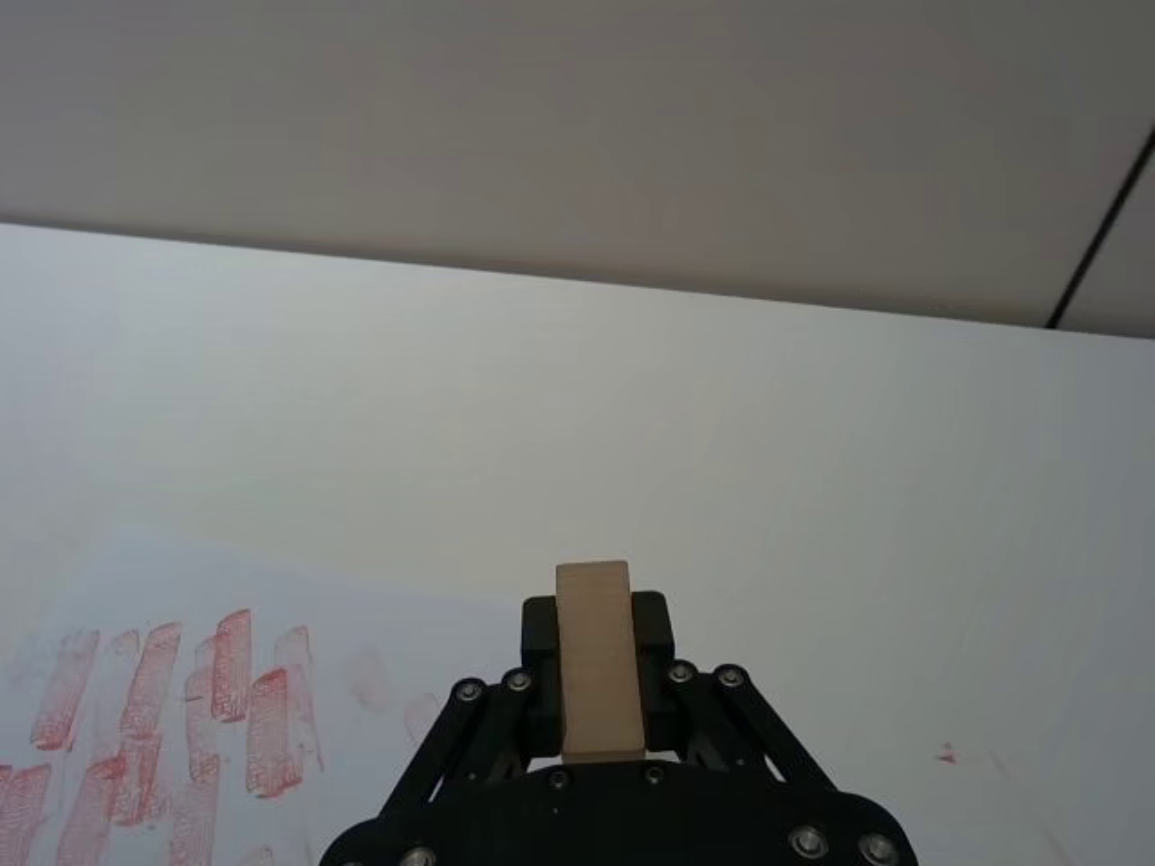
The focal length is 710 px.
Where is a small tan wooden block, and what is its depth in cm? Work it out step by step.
Position in the image: (596, 612)
Edge pixels: (561, 663), (635, 660)
Size in the image = sqrt((635 - 561)**2 + (663 - 660)**2) = 74 px
Actual size ~ 1.6 cm
Depth = focal length * actual size / size in the image = 710 * 1.6 / 74 = 15.4 cm
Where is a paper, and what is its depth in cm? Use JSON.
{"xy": [222, 708], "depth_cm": 23.6}
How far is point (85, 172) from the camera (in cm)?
41.0
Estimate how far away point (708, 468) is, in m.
0.289
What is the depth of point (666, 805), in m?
0.114
